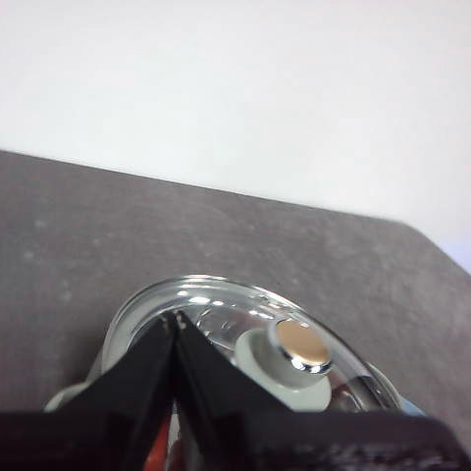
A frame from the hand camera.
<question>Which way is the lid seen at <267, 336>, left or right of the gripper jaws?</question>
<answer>Right.</answer>
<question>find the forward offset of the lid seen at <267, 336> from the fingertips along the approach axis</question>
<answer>14.8 cm.</answer>
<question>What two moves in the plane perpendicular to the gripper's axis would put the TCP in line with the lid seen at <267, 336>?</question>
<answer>Right by 6.1 cm, down by 9.4 cm.</answer>
